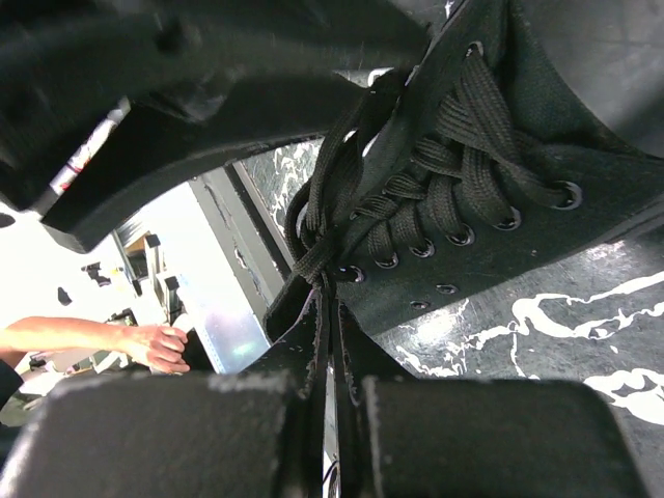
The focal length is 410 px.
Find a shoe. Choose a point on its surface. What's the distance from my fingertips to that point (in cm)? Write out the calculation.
Where the fingertips would meet: at (331, 306), depth ≈ 14.9 cm
Shoe: at (490, 176), depth ≈ 10.9 cm
Forward = object depth − fingertip depth = 10.9 − 14.9 = -4.0 cm
Right of the fingertips ≈ 4.3 cm
Down from the fingertips ≈ -4.0 cm
Total distance = √(forward² + right² + down²) = √((-4.0)² + 4.3² + (-4.0)²) = 7.1 cm
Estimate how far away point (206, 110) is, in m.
0.112
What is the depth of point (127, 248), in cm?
250.2
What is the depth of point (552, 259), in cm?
12.5
